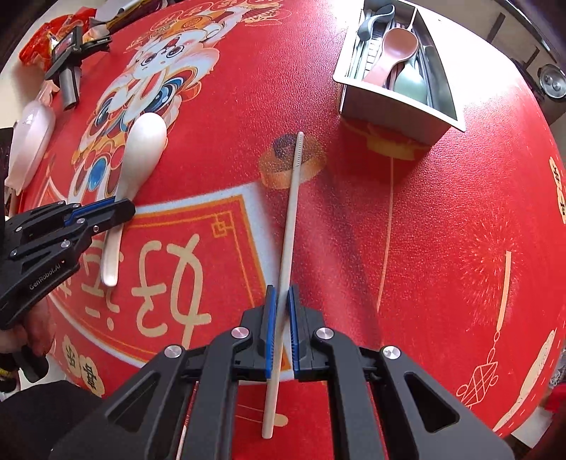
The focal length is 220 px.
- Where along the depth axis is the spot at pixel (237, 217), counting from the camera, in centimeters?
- About 14.2 cm
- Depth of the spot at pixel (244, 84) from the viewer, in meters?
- About 0.162 m
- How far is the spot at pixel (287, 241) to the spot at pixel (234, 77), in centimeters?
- About 16.6 cm
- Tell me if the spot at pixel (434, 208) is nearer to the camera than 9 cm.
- No
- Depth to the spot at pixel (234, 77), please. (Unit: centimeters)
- About 16.5 cm
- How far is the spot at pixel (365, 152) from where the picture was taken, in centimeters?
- About 14.0 cm
